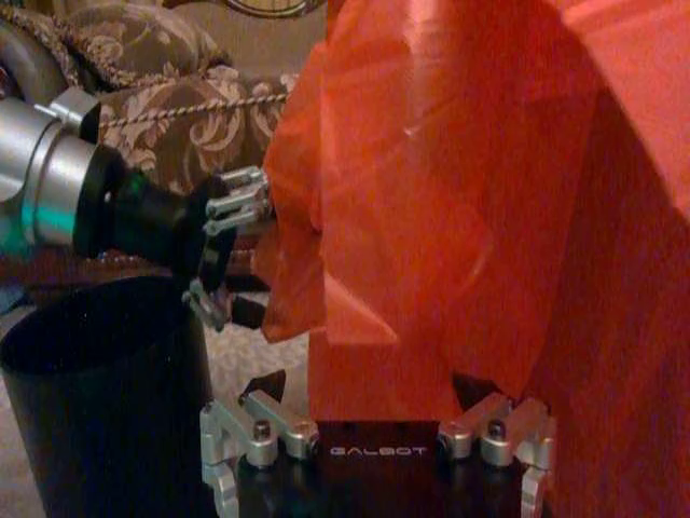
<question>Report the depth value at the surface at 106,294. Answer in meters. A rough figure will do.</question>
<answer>0.53 meters.</answer>
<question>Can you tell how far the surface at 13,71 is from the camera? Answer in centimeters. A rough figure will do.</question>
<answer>85 centimeters.</answer>
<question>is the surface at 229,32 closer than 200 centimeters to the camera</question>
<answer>Yes.</answer>
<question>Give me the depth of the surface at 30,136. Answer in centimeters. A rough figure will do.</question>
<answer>24 centimeters.</answer>
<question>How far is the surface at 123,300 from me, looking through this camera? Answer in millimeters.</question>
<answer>547 millimeters.</answer>
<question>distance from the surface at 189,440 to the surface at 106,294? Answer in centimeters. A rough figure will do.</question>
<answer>23 centimeters.</answer>
